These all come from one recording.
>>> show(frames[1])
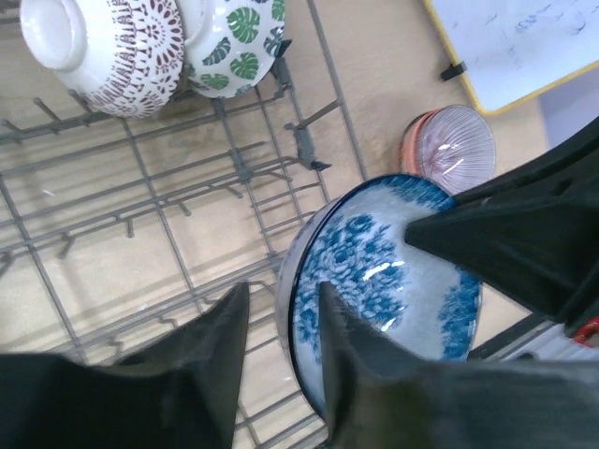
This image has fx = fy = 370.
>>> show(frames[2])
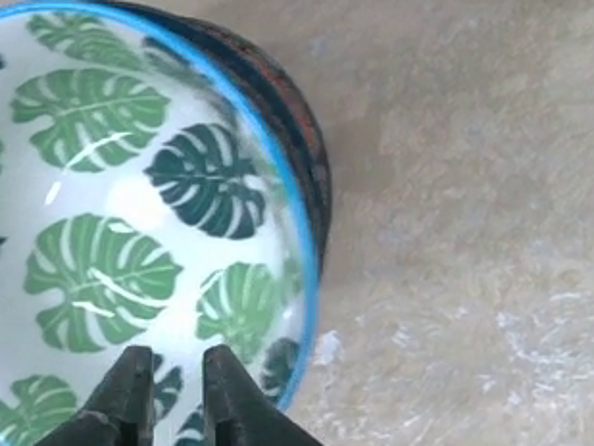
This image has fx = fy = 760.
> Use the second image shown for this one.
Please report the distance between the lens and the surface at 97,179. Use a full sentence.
Measured from the camera, the surface at 97,179 is 0.218 metres away.
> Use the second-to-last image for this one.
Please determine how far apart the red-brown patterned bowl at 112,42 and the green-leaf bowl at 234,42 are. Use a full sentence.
A straight line from the red-brown patterned bowl at 112,42 to the green-leaf bowl at 234,42 would be 0.080 metres long.
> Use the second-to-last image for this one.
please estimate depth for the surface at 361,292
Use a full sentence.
Seen from the camera, the surface at 361,292 lies at a depth of 0.203 metres.
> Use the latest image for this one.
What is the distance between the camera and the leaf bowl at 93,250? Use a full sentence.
Along the camera's viewing axis, the leaf bowl at 93,250 is 0.221 metres out.
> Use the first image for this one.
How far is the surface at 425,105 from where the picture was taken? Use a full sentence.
The range from the camera to the surface at 425,105 is 0.498 metres.
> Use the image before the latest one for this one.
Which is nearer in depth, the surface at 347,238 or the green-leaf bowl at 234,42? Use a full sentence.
When the surface at 347,238 and the green-leaf bowl at 234,42 are compared by distance to the camera, the closer is the surface at 347,238.
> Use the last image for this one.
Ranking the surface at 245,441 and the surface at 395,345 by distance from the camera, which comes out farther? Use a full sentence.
Comparing the surface at 245,441 with the surface at 395,345, the object at greater depth is the surface at 395,345.
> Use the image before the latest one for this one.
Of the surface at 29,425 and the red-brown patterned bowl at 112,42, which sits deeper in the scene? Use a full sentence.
Between the surface at 29,425 and the red-brown patterned bowl at 112,42, the more distant from the lens is the red-brown patterned bowl at 112,42.
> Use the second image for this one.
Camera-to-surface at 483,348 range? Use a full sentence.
The distance from the camera to the surface at 483,348 is 0.301 metres.
